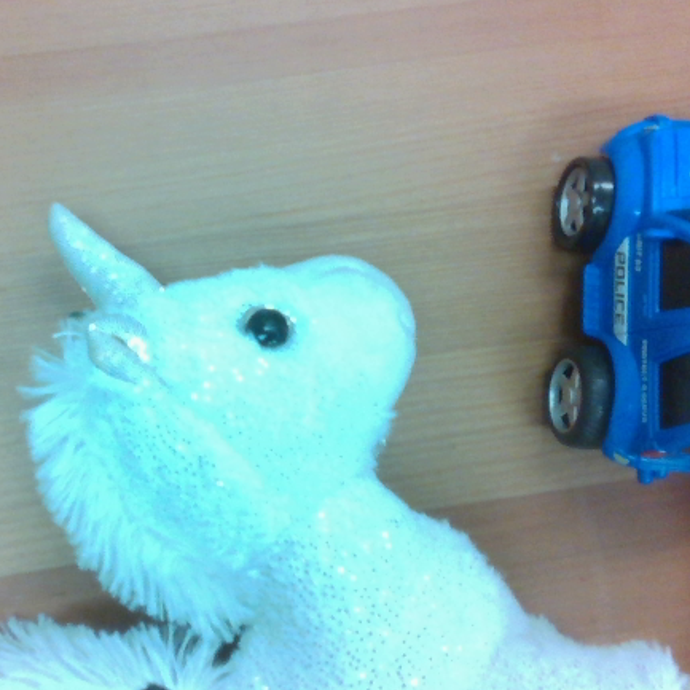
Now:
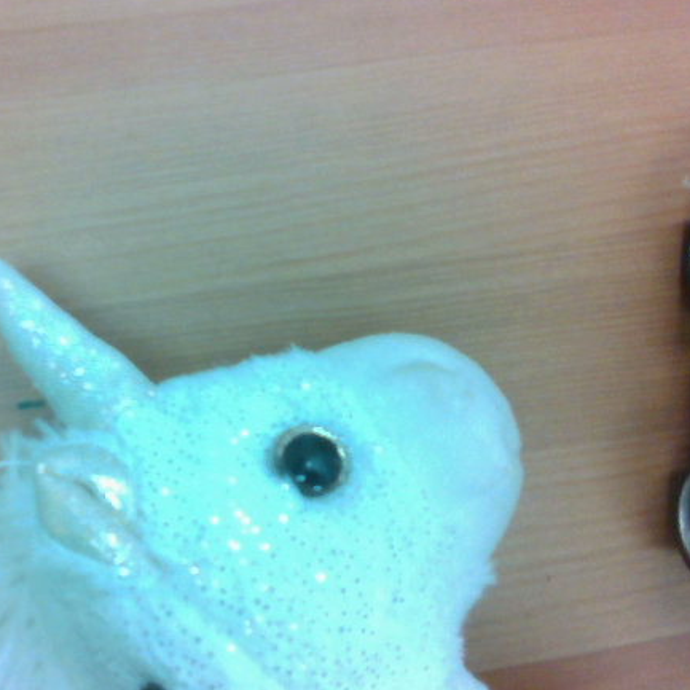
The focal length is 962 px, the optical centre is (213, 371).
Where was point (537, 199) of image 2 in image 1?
[443, 170]
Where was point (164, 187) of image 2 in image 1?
[172, 160]
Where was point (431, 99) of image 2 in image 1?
[364, 98]
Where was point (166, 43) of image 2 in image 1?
[173, 58]
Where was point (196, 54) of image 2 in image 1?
[195, 66]
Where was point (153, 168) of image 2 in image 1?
[164, 146]
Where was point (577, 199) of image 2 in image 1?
[472, 170]
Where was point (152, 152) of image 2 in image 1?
[163, 135]
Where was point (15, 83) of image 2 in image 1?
[66, 87]
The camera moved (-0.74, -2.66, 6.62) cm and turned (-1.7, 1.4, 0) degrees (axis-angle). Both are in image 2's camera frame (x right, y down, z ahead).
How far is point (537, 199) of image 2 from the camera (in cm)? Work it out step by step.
Same point in image 1: (443, 170)
Lens distortion: small
Without the rotation = (443, 170) rotated by (1.7, -1.4, 0) degrees = (420, 141)
Shift in x = 420 - 537 = -117 px
Pixels from centre = 420 - 213 = 207 px
Depth = (focal length * move right - pixels from centre * move ahead) / shift = (962 * (-0.74) - 207 * 6.62) / (-117) = (-711.88 - 1370.34) / (-117) = -2082.22 / (-117) = 17.8 cm
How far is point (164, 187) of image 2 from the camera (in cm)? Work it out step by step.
Same point in image 1: (172, 160)
Lens distortion: small
Without the rotation = (172, 160) rotated by (1.7, -1.4, 0) degrees = (148, 130)
Shift in y = 130 - 187 = -57 px
Pixels from centre = 130 - 371 = -241 px
Depth = (focal length * move down - pixels from centre * move ahead) / shift = (962 * (-2.66) - (-241) * 6.62) / (-57) = (-2558.92 - (-1595.42)) / (-57) = -963.5 / (-57) = 16.9 cm
